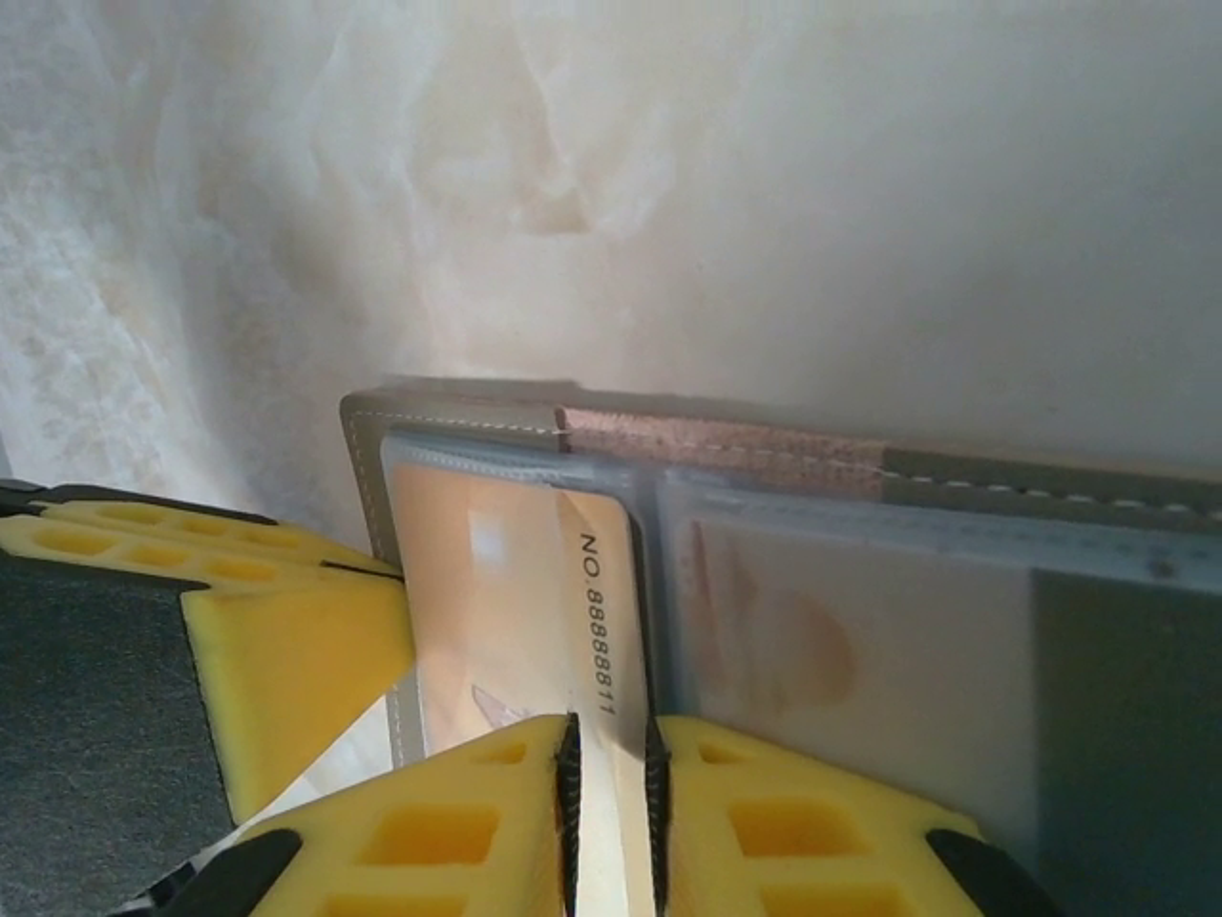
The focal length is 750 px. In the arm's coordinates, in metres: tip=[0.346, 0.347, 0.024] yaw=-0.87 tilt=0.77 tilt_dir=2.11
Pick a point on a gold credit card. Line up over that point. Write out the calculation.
Gold credit card: at (520, 568)
Going straight down, the gripper lands at: (642, 731)
Offset right in the picture: about -0.023 m
Offset up in the picture: about 0.015 m
Picture right, in the arm's axes = (cos(yaw), sin(yaw)) = (cos(-0.87), sin(-0.87)) = (0.645, -0.764)
Picture up, in the arm's axes = (-sin(yaw), cos(yaw)) = (0.764, 0.645)
Move = offset right * picture right + offset up * picture up = -0.023 * (0.645, -0.764) + 0.015 * (0.764, 0.645) = (-0.003, 0.027) m
Target = tip + move = (0.346, 0.347) + (-0.003, 0.027) = (0.343, 0.374) m
Length of the move = sqrt((-0.003)^2 + 0.027^2) = 0.027 m
Already lined up (within 0.02 m)? 0.027 >= 0.02, so no
